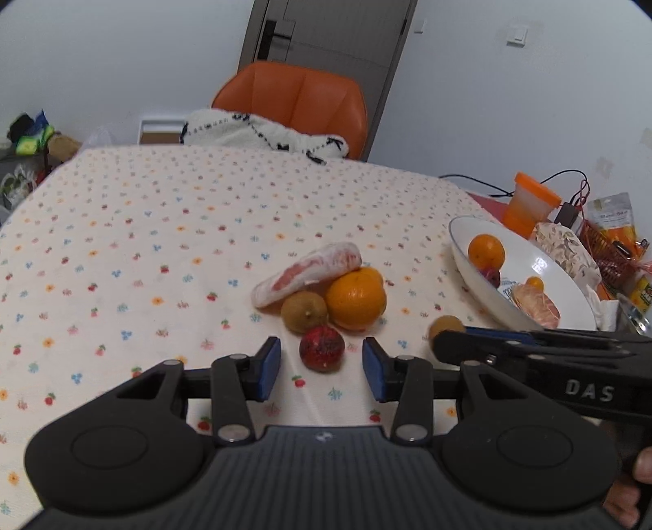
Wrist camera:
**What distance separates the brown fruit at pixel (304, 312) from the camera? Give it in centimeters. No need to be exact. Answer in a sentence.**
From the viewpoint of this photo, the brown fruit at pixel (304, 312) is 17 centimeters away.

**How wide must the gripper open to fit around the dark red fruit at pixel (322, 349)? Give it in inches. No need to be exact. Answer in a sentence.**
The true width of the dark red fruit at pixel (322, 349) is 1 inch.

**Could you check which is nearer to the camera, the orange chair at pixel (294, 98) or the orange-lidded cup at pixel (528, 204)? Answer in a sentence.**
Comparing how far the orange chair at pixel (294, 98) and the orange-lidded cup at pixel (528, 204) are from the camera, the nearer is the orange-lidded cup.

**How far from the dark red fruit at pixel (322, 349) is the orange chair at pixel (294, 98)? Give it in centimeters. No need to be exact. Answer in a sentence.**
The vector from the orange chair at pixel (294, 98) to the dark red fruit at pixel (322, 349) has a length of 90 centimeters.

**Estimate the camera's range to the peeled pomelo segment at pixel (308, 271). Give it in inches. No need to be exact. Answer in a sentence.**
Looking through the camera, the peeled pomelo segment at pixel (308, 271) is about 7 inches away.

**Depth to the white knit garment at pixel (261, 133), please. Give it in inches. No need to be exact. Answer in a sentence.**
The white knit garment at pixel (261, 133) has a depth from the camera of 30 inches.

